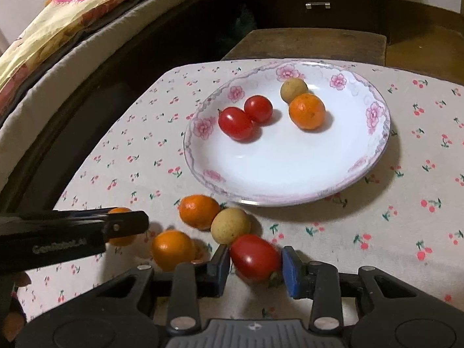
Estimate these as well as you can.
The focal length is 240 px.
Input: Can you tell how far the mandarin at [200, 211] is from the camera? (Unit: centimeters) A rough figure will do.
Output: 18
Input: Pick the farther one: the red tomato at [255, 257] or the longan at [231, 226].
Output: longan
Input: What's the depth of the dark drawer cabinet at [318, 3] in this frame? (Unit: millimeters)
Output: 686
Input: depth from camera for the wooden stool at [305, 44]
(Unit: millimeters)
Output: 354
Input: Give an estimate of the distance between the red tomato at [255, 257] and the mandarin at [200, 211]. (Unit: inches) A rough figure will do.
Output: 3
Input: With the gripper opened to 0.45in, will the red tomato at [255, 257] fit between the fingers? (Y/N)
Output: N
